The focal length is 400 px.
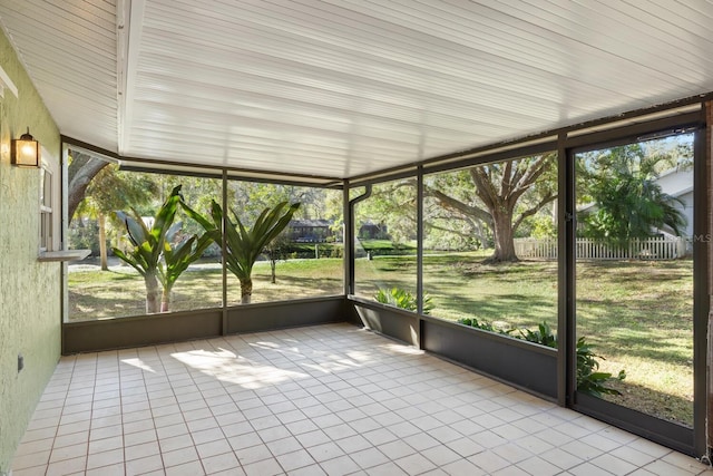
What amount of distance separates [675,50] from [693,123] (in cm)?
96

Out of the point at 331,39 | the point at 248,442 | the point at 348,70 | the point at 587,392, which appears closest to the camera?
the point at 331,39

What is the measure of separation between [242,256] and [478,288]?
4000 mm

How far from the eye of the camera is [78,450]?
2834 mm

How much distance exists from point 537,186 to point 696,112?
2885mm

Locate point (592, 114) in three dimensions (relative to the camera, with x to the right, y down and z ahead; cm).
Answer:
(192, -101, 324)

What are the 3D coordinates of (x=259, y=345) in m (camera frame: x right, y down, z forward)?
(-1.36, 1.50, 5.57)

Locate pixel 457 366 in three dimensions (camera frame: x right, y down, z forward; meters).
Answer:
(1.19, 1.51, 4.71)

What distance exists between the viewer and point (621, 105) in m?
3.01

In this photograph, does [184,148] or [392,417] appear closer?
[392,417]

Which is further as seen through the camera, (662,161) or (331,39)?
(662,161)

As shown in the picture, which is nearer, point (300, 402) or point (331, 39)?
point (331, 39)

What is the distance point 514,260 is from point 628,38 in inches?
173

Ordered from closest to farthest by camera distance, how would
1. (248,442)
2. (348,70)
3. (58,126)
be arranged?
(348,70) → (248,442) → (58,126)

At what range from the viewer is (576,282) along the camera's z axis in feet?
11.9

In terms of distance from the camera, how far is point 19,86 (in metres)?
2.80

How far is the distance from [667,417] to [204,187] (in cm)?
729

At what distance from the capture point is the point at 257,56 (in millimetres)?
2285

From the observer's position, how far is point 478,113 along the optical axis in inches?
130

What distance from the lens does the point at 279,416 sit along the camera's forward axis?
11.1ft

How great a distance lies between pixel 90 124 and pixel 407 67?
11.2 feet

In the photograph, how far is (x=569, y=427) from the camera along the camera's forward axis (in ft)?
10.6

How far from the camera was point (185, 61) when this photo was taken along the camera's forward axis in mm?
2359
